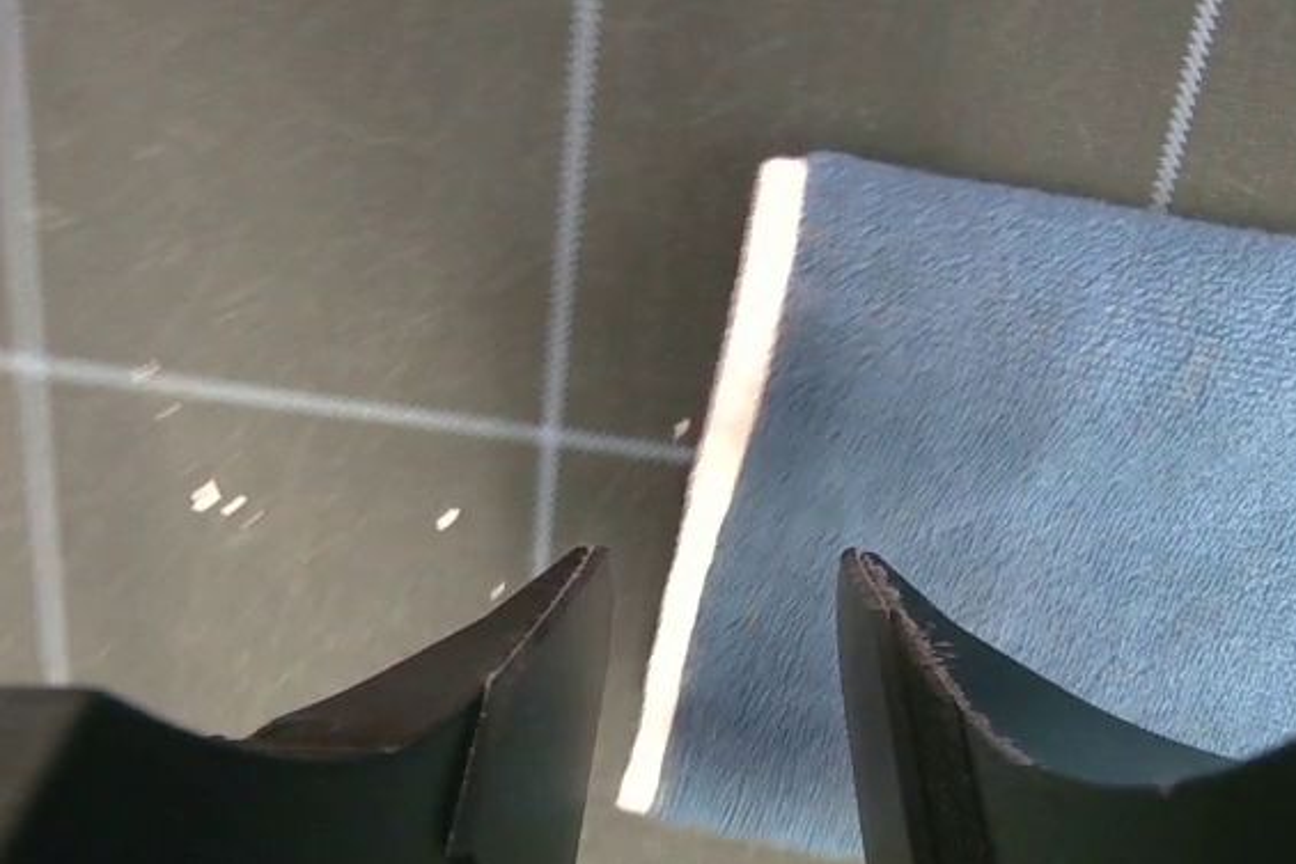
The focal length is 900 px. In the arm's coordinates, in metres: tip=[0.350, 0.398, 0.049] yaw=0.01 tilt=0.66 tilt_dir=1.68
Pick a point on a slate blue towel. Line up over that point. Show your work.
Slate blue towel: at (1159, 448)
Where the gripper would land: (727, 556)
Offset right in the image ≈ 0.071 m
Offset up in the image ≈ 0.022 m
Image right, in the arm's axes = (cos(yaw), sin(yaw)) = (cos(0.01), sin(0.01)) = (1.000, 0.010)
Image up, in the arm's axes = (-sin(yaw), cos(yaw)) = (-0.010, 1.000)
Move = offset right × image right + offset up × image up = 0.071 × (1.000, 0.010) + 0.022 × (-0.010, 1.000) = (0.071, 0.023) m
Goal = tip + move = (0.350, 0.398) + (0.071, 0.023) = (0.421, 0.421) m
Length of the move = √(0.071² + 0.023²) = 0.075 m
Lined up to begin with (within 0.02 m)? 0.075 ≥ 0.02, so no
